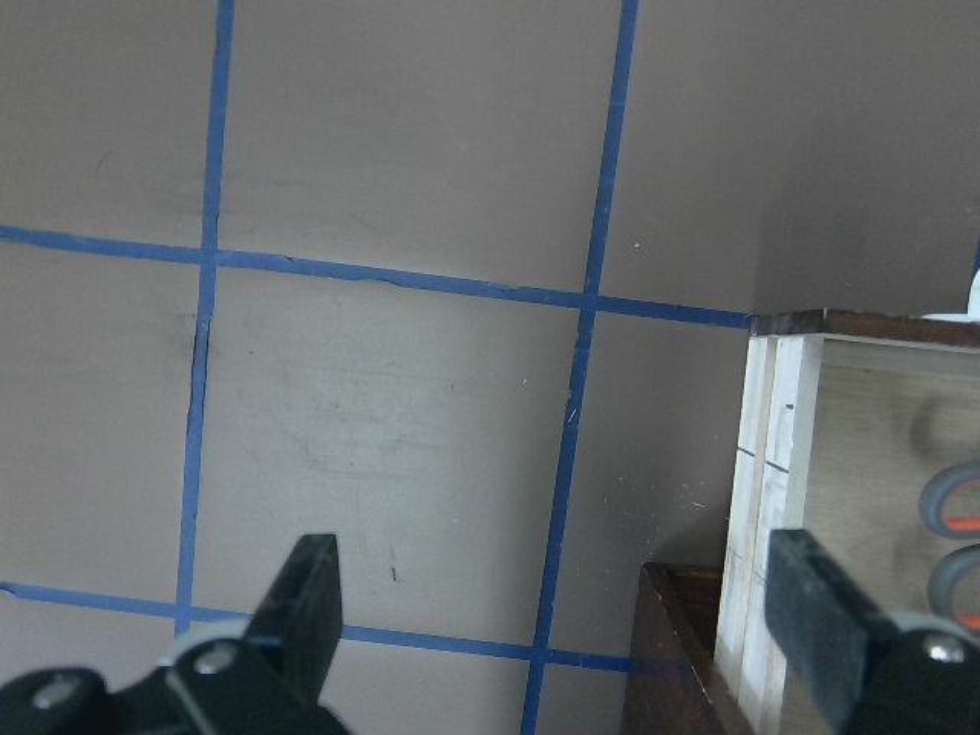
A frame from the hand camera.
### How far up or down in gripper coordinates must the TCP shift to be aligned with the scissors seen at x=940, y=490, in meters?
0.055 m down

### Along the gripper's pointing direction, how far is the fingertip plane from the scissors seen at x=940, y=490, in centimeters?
about 17.0 cm

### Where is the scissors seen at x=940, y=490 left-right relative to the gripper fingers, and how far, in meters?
0.189 m right

